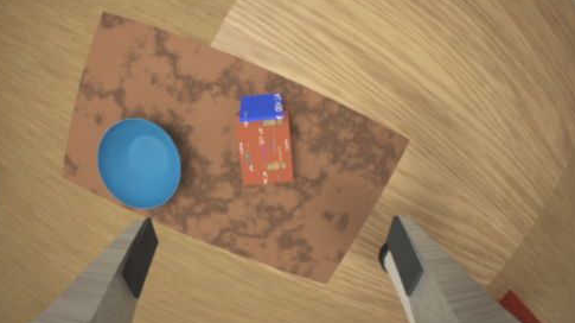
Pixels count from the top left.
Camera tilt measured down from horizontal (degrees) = 74
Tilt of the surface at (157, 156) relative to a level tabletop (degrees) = 0
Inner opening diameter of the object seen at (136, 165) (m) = 0.150
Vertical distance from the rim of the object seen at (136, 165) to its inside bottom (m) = 0.051
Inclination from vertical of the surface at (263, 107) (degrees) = 22
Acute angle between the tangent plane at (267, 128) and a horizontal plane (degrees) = 0
